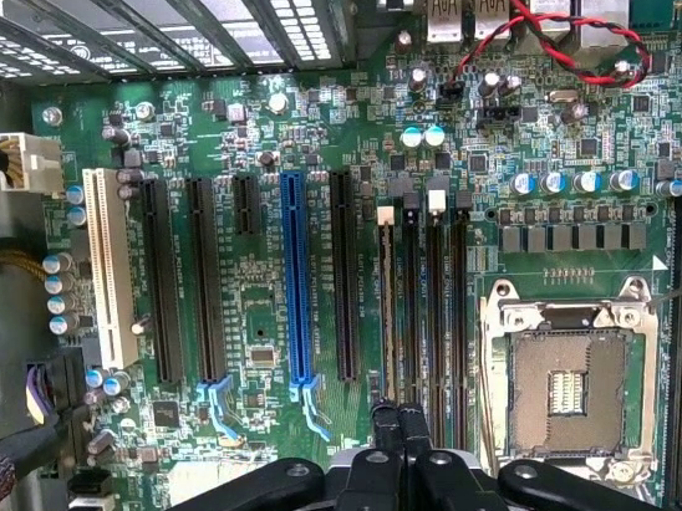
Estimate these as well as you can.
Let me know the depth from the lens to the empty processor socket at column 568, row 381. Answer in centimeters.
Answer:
20.8
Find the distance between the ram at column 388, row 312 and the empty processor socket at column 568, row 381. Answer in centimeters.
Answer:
8.4
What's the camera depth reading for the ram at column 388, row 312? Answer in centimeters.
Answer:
21.1
